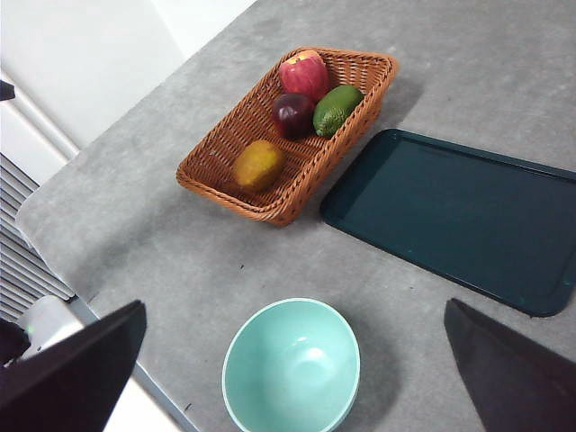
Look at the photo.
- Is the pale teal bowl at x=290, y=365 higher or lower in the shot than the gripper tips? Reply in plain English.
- In the shot, the pale teal bowl at x=290, y=365 appears lower than the gripper tips.
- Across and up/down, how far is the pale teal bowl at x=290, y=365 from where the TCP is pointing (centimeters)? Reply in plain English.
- Correction is 0.5 centimeters left and 20.2 centimeters down.
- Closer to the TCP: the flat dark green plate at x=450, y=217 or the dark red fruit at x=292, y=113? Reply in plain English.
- The flat dark green plate is closer.
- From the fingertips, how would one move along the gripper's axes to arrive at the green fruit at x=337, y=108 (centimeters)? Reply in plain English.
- Looks like 5.4 centimeters right, 1.2 centimeters up and 42.2 centimeters forward.
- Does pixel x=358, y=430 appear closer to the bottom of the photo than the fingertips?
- Yes.
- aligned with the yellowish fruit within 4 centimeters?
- no
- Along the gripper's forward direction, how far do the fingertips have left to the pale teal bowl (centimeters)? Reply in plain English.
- Around 20.5 centimeters to go.
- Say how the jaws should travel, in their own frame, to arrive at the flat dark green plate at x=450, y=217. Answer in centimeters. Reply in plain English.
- The hand-frame displacement from the fingertips to the flat dark green plate at x=450, y=217 is 16.3 centimeters right, 8.6 centimeters down and 29.5 centimeters forward.
